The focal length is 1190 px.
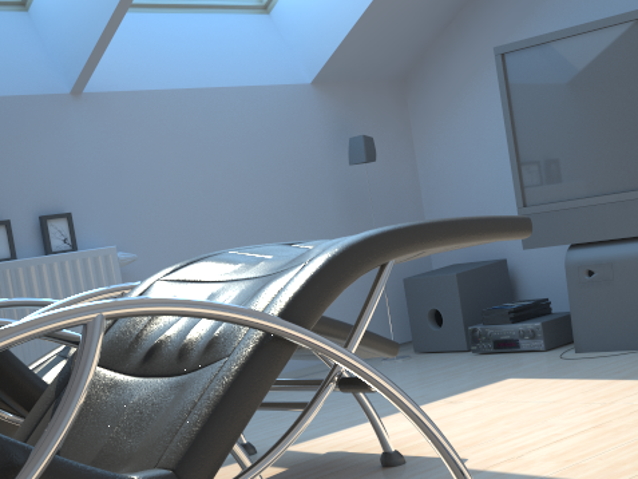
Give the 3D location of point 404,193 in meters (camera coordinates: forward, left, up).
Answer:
(6.70, -0.48, 0.26)

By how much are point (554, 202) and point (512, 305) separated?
2.09ft

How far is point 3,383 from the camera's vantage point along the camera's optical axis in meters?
2.87

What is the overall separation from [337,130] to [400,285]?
3.05 feet

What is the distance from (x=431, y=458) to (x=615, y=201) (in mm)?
2029

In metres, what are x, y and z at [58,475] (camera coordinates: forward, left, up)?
(1.86, 0.40, -0.37)

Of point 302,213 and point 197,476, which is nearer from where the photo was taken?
point 197,476

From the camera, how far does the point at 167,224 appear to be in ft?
18.8

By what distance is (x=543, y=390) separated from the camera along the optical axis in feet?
14.6

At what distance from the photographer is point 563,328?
5.64 meters

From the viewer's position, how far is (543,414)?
3940 mm

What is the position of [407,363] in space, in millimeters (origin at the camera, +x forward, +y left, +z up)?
(5959, -446, -625)

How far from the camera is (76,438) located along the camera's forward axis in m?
2.39

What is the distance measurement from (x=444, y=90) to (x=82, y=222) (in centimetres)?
219

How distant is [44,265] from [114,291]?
2.27m

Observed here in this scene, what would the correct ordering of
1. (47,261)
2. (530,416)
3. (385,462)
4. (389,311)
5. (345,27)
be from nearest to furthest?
(385,462) → (530,416) → (47,261) → (345,27) → (389,311)

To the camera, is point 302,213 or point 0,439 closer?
point 0,439

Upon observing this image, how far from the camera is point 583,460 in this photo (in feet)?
10.3

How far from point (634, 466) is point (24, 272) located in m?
2.98

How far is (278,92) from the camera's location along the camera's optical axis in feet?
20.4

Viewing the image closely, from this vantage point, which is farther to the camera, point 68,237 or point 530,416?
point 68,237

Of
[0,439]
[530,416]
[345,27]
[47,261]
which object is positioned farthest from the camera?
[345,27]

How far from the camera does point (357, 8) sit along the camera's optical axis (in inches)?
236
